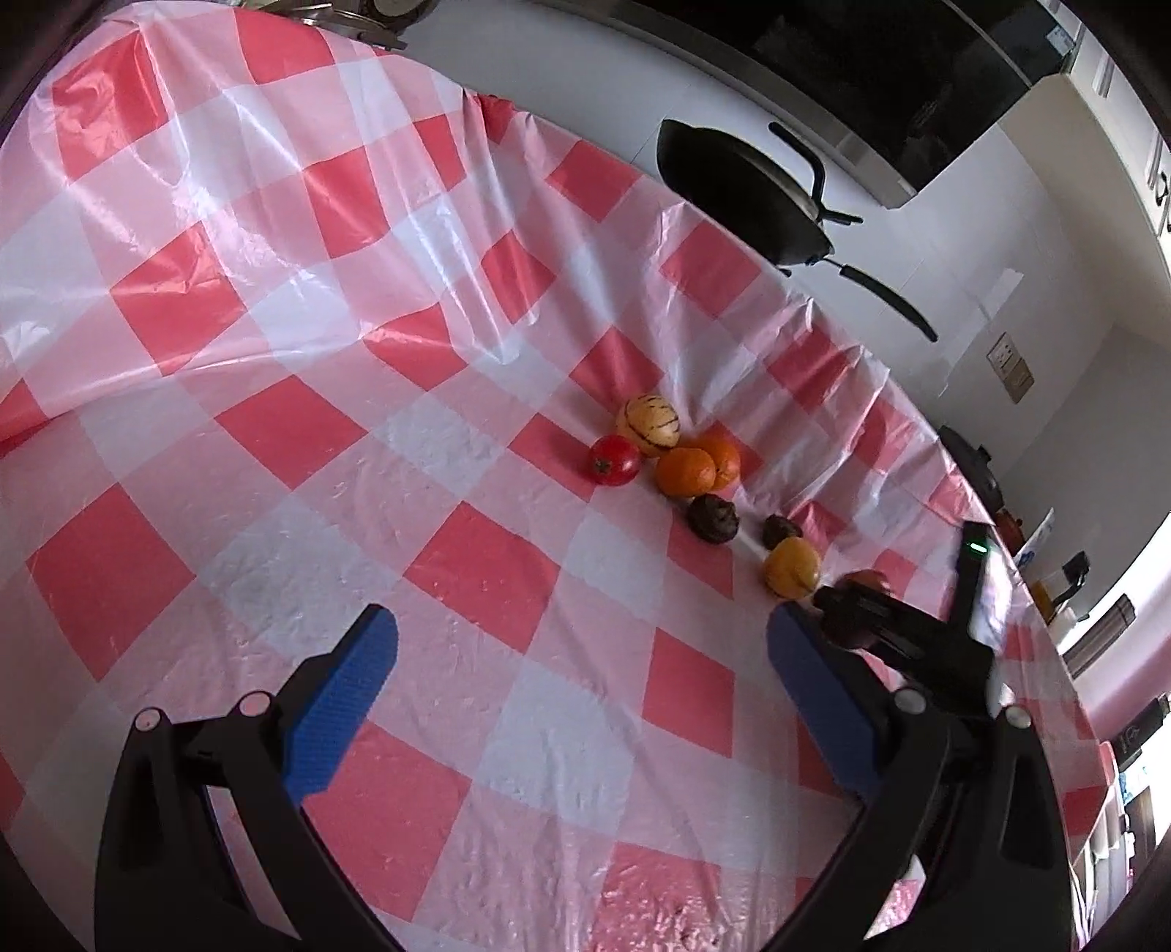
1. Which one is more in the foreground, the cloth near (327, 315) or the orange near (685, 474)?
cloth
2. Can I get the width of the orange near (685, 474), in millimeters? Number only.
42
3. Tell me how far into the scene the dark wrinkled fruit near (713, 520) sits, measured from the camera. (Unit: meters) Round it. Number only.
0.29
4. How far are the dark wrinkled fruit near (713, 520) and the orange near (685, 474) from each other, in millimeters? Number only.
37
